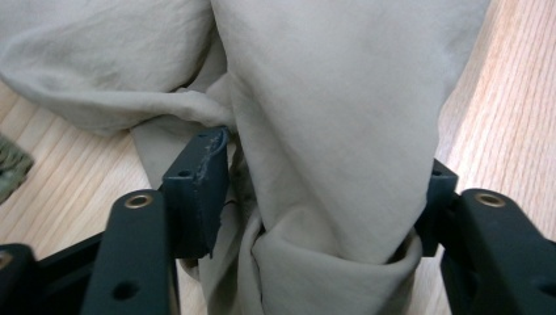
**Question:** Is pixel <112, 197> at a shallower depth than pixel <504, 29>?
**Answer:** Yes

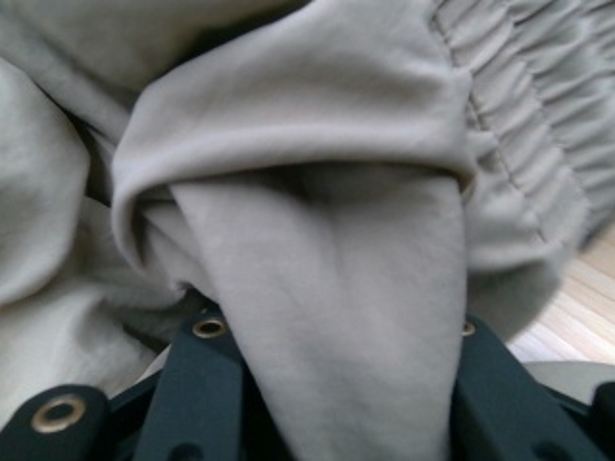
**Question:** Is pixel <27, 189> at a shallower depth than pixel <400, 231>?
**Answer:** No

